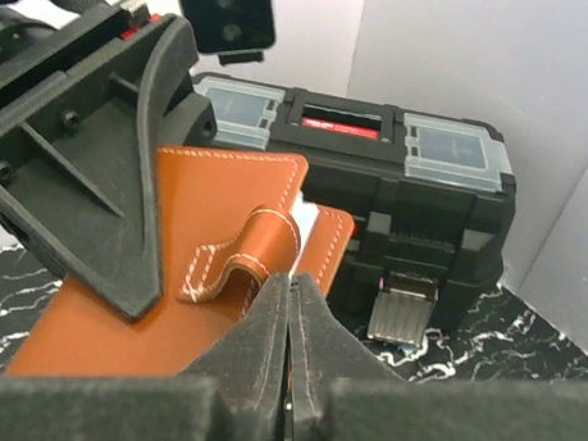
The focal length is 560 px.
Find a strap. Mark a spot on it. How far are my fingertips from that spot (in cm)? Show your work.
Where the fingertips would meet: pixel (288, 284), depth: about 14.9 cm
Strap: pixel (259, 253), depth: about 15.2 cm
Forward = object depth - fingertip depth = 15.2 - 14.9 = 0.3 cm
Right of the fingertips: about -0.8 cm
Down from the fingertips: about -0.8 cm
Distance = sqrt(forward^2 + right^2 + down^2) = sqrt(0.3^2 + (-0.8)^2 + (-0.8)^2) = 1.2 cm
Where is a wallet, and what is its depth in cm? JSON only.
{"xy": [228, 191], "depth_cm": 18.1}
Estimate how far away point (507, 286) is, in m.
0.770
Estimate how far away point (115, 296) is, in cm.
16.1
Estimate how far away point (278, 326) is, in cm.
10.3
